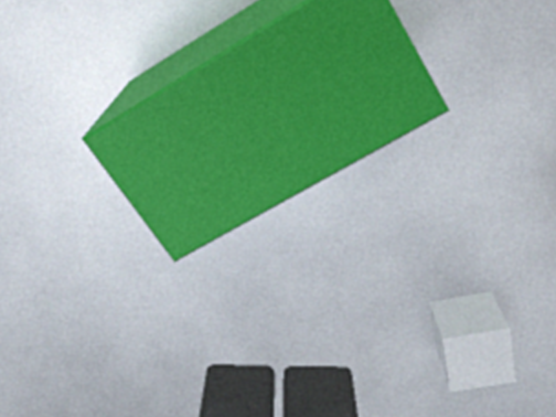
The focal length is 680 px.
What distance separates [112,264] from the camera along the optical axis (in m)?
0.221

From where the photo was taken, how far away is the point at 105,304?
0.227m

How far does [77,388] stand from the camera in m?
0.242

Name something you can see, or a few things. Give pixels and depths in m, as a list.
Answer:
- box (266, 105): 0.144 m
- block (472, 341): 0.208 m

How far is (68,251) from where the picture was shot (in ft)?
0.718

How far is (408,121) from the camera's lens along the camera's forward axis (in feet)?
0.477

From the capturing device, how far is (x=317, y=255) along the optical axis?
219 millimetres

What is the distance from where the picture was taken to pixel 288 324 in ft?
0.754
